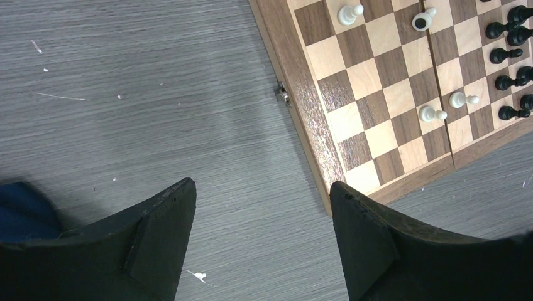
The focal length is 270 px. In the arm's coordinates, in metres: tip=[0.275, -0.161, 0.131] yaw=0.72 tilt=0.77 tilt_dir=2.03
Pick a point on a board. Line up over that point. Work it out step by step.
Board: pixel (361, 73)
Going straight down, the gripper lands at: (234, 155)
Error right in the image ≈ 0.113 m
Error up in the image ≈ 0.075 m
Image right, in the arm's axes = (cos(yaw), sin(yaw)) = (cos(0.72), sin(0.72)) = (0.752, 0.659)
Image up, in the arm's axes = (-sin(yaw), cos(yaw)) = (-0.659, 0.752)
Move = error right · image right + error up · image up = 0.113 · (0.752, 0.659) + 0.075 · (-0.659, 0.752) = (0.036, 0.131) m
Goal = tip + move = (0.275, -0.161) + (0.036, 0.131) = (0.311, -0.030) m
Distance to move = √(0.036² + 0.131²) = 0.136 m
Already lined up (within 0.02 m)? 0.136 ≥ 0.02, so no
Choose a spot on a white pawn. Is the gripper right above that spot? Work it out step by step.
White pawn: pixel (428, 114)
Going straight down, the gripper lands at: (234, 155)
Error right in the image ≈ 0.184 m
Error up in the image ≈ 0.038 m
Image right, in the arm's axes = (cos(yaw), sin(yaw)) = (cos(0.72), sin(0.72)) = (0.752, 0.659)
Image up, in the arm's axes = (-sin(yaw), cos(yaw)) = (-0.659, 0.752)
Move = error right · image right + error up · image up = 0.184 · (0.752, 0.659) + 0.038 · (-0.659, 0.752) = (0.113, 0.150) m
Goal = tip + move = (0.275, -0.161) + (0.113, 0.150) = (0.388, -0.011) m
Distance to move = √(0.113² + 0.150²) = 0.188 m
Lined up (within 0.02 m)? 0.188 ≥ 0.02, so no
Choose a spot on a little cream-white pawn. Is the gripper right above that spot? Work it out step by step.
Little cream-white pawn: pixel (459, 100)
Going straight down, the gripper lands at: (234, 155)
Error right in the image ≈ 0.220 m
Error up in the image ≈ 0.053 m
Image right, in the arm's axes = (cos(yaw), sin(yaw)) = (cos(0.72), sin(0.72)) = (0.752, 0.659)
Image up, in the arm's axes = (-sin(yaw), cos(yaw)) = (-0.659, 0.752)
Move = error right · image right + error up · image up = 0.220 · (0.752, 0.659) + 0.053 · (-0.659, 0.752) = (0.131, 0.185) m
Goal = tip + move = (0.275, -0.161) + (0.131, 0.185) = (0.406, 0.024) m
Distance to move = √(0.131² + 0.185²) = 0.227 m
Lined up (within 0.02 m)? 0.227 ≥ 0.02, so no
